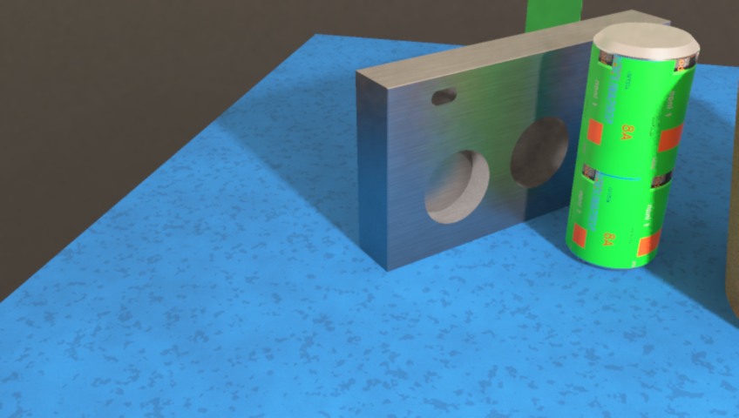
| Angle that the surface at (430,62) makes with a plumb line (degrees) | 90 |
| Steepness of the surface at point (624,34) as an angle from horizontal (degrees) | 0 |
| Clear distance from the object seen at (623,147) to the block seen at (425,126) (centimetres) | 2.6 |
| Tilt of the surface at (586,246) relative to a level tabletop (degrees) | 90 |
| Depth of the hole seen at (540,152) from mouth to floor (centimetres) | 2.2 |
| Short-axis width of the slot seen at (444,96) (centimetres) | 0.9 |
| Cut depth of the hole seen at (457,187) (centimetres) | 1.6 |
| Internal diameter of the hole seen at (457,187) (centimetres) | 4.7 |
